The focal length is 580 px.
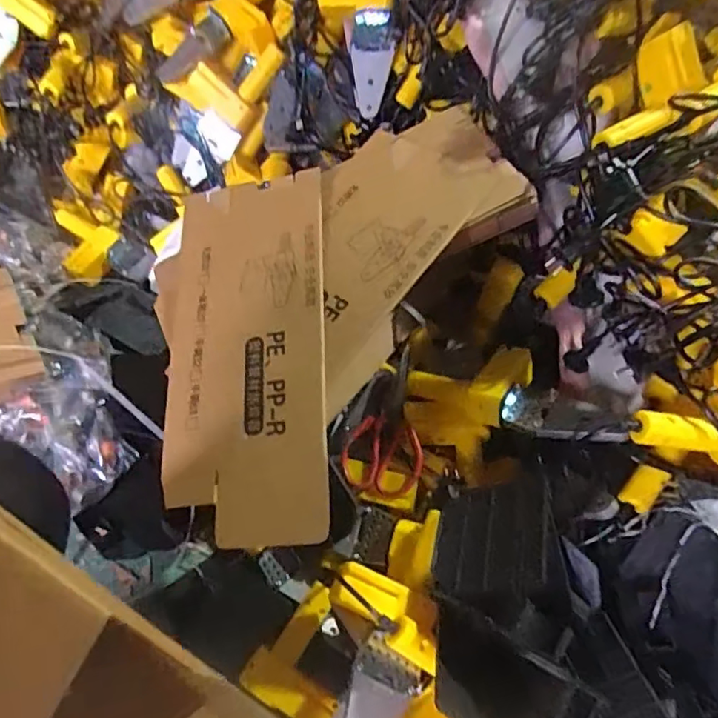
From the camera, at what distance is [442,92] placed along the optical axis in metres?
0.947

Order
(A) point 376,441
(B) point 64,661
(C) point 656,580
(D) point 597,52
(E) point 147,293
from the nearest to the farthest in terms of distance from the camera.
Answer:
(B) point 64,661, (C) point 656,580, (A) point 376,441, (D) point 597,52, (E) point 147,293

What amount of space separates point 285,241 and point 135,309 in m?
0.398

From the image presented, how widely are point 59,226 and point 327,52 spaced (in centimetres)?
59.7

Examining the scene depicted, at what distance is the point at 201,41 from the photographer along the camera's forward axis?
3.587 feet

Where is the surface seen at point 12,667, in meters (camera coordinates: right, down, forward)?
(-0.140, 0.125, 0.217)

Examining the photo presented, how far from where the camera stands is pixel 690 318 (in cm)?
60.1

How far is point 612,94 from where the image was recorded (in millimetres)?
747

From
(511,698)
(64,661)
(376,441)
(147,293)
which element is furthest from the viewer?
(147,293)

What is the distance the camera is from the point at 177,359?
724mm

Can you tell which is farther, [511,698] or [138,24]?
[138,24]

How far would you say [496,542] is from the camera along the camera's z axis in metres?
0.578

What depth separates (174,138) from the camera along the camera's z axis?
1.123 metres

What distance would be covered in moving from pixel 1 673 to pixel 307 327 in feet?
1.640

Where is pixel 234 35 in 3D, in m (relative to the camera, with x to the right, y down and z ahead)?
(-0.217, -0.550, 1.065)

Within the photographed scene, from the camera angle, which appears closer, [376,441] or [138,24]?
[376,441]

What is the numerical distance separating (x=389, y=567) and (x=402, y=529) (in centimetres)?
4.8

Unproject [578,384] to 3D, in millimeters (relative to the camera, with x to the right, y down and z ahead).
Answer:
(276, 37, 739)

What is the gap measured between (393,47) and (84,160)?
66.4 centimetres

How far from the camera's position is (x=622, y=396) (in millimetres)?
716

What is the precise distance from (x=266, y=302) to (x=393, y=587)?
37.4 cm

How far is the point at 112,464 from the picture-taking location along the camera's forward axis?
2.661 ft

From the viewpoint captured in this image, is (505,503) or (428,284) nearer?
(505,503)
